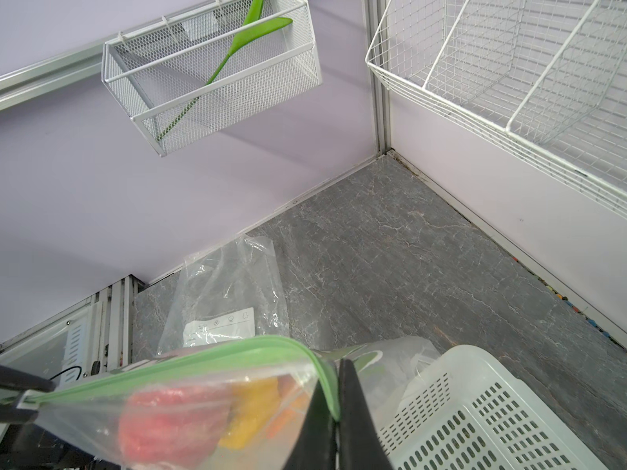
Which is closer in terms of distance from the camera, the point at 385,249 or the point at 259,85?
the point at 259,85

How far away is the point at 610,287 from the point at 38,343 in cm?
107.1

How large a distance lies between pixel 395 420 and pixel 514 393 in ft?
0.43

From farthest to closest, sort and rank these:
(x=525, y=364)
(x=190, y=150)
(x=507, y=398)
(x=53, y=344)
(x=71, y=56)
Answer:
1. (x=53, y=344)
2. (x=190, y=150)
3. (x=71, y=56)
4. (x=525, y=364)
5. (x=507, y=398)

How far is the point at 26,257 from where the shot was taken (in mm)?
565

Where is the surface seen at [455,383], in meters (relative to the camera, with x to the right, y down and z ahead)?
(0.178, 0.172, 0.319)

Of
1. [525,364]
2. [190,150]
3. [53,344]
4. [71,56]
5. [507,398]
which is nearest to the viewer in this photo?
[507,398]

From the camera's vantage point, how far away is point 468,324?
412mm

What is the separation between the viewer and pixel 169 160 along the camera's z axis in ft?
1.82

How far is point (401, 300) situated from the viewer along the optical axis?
46.5 centimetres

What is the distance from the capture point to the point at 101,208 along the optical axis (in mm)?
562

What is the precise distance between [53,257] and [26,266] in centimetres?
4.5

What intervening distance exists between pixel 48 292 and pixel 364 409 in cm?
80.8

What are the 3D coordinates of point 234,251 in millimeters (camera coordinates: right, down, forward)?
(-179, 33, 623)

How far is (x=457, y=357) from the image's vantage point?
301 millimetres

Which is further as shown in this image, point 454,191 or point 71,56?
point 454,191

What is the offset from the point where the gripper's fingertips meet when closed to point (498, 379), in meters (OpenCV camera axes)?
(0.200, 0.103, 0.188)

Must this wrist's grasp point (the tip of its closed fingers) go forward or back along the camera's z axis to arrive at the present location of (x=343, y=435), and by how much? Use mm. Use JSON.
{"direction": "back", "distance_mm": 34}

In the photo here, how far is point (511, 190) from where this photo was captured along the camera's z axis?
1.415 feet

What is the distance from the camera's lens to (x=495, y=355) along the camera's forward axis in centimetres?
37.8

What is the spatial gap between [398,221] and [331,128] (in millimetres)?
272

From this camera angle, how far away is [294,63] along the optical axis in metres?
0.38

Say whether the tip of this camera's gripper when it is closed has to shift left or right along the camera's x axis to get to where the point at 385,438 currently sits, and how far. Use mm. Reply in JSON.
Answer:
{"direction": "right", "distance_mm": 75}

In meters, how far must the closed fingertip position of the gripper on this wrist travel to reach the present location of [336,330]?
0.39

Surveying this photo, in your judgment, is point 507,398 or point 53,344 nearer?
point 507,398

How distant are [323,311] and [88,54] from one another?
521 mm

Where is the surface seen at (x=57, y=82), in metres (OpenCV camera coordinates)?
(-0.370, -0.206, 0.409)
